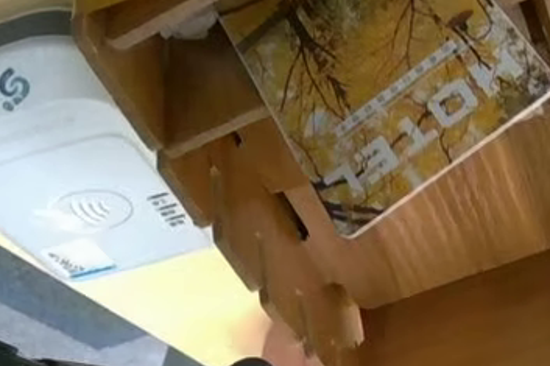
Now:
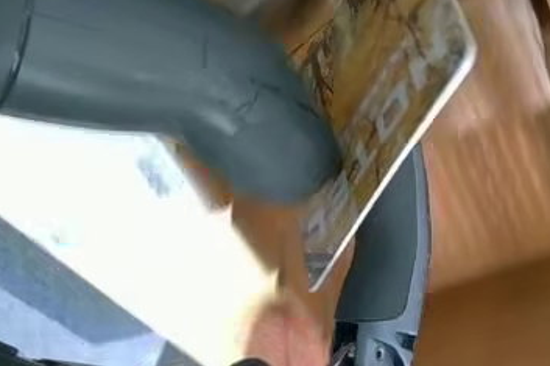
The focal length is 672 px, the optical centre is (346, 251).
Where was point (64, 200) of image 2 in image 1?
[80, 240]
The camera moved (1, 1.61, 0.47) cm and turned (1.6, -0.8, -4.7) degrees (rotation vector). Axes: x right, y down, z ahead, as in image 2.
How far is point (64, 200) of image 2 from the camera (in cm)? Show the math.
In image 1: (80, 240)
Lens distortion: small
Corrected for the turn = (80, 240) rotated by (-1.6, 0.8, 4.7) degrees = (92, 238)
Parallax in y = 238 − 200 = 38 px
Pixels from centre = 238 − 251 = -13 px
Depth = (focal length × move down − pixels from centre × move ahead) ÷ parallax = (672 × 1.61 − (-13) × 0.47) ÷ 38 = (1081.92 − (-6.11)) ÷ 38 = 1088.03 ÷ 38 = 28.6 cm
